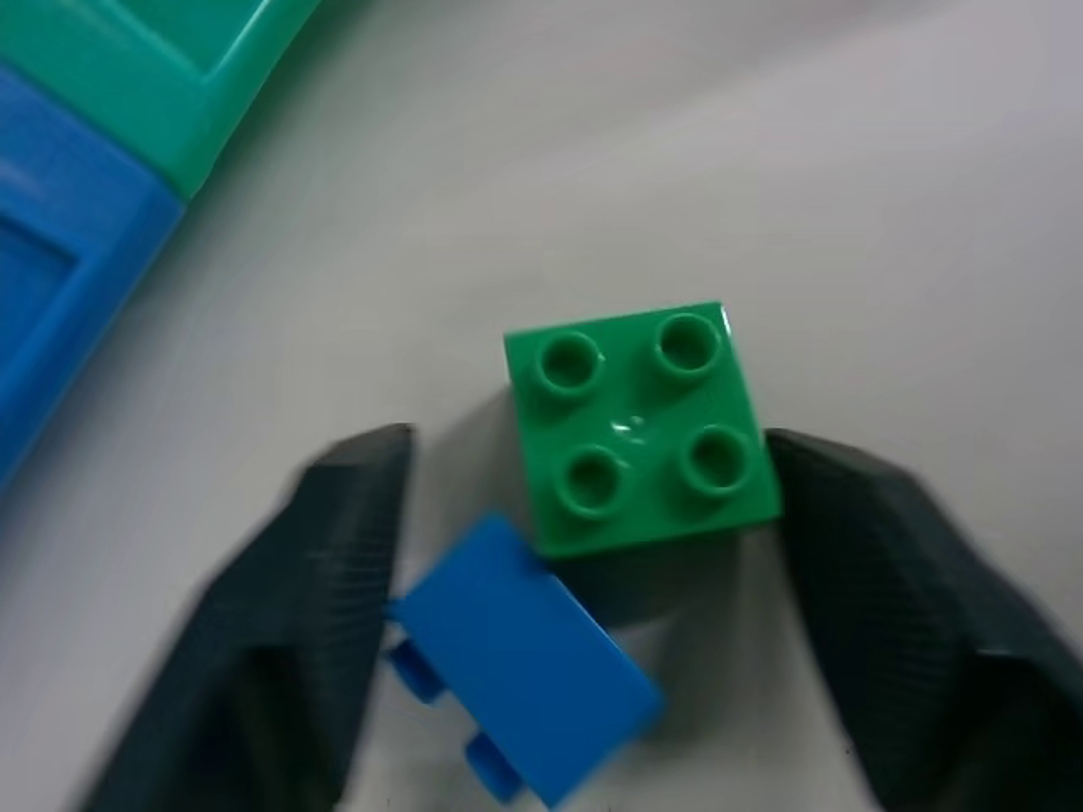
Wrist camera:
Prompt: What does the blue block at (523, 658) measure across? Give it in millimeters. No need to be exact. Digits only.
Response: 20

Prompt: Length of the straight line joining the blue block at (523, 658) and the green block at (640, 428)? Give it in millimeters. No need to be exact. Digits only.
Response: 34

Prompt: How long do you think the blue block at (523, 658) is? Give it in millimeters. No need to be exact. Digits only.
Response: 32

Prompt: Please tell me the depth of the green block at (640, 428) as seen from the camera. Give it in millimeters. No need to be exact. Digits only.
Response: 90

